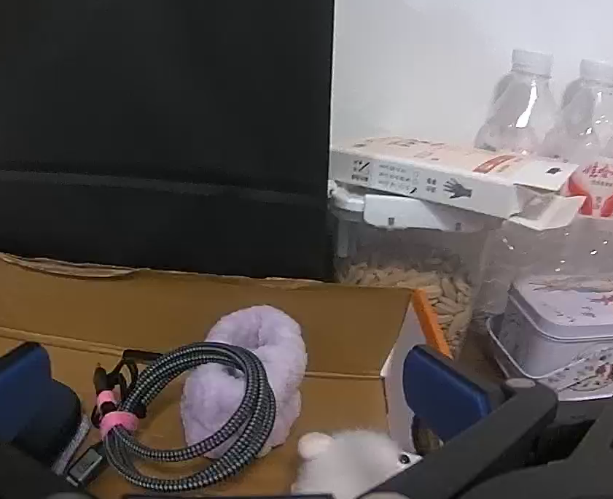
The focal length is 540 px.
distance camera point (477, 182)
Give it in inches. 11.7 in
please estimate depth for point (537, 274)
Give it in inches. 15.5 in
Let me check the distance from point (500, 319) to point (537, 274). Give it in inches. 1.8 in
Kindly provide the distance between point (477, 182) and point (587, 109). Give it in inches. 7.0 in
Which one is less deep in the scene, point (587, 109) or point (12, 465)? Point (12, 465)
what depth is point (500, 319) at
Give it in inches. 15.4 in
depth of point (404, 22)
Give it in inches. 15.5 in
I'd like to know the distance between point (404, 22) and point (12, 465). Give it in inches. 16.1 in
